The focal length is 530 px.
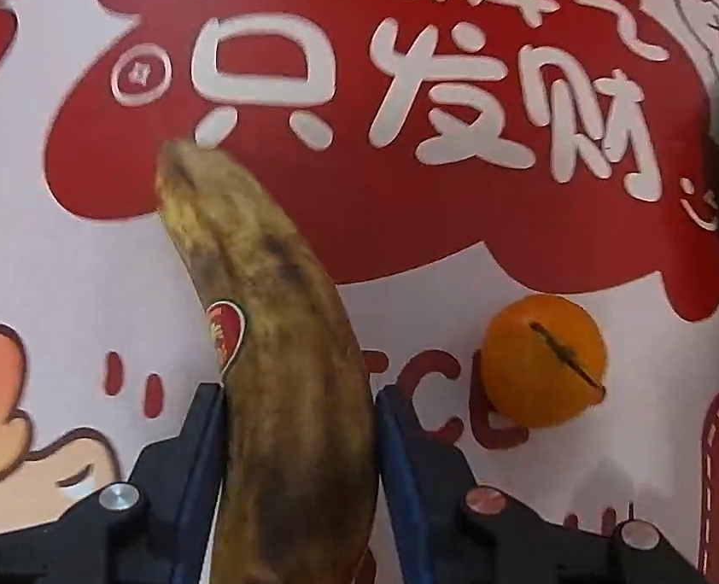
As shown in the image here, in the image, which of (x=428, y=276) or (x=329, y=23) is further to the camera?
(x=329, y=23)

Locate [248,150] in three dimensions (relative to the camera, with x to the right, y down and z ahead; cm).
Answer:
(-3.8, -5.0, 17.8)

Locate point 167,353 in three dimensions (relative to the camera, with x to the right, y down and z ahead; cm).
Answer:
(-5.8, 1.9, 15.3)

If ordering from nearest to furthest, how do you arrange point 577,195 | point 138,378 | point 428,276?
point 138,378, point 428,276, point 577,195

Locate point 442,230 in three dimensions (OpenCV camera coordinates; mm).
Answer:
(29, -21, 180)

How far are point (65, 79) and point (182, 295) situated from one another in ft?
0.357

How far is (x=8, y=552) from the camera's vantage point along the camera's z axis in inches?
2.45

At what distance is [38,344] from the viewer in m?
0.146

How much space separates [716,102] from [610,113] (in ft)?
0.314

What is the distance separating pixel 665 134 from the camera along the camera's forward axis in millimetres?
217

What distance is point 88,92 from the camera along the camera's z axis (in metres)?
0.176

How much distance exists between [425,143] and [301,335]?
0.347 feet

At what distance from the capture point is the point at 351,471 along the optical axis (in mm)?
103

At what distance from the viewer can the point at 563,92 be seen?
21.1 centimetres

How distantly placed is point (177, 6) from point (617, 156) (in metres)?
0.204

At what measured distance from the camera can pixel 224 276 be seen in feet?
0.418

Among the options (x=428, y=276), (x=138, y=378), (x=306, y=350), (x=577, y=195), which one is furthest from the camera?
(x=577, y=195)

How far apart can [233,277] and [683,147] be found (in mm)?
223

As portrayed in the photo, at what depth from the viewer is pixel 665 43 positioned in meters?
0.242

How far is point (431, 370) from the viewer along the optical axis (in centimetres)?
16.5

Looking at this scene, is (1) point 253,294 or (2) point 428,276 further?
(2) point 428,276

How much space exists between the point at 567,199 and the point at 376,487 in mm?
139
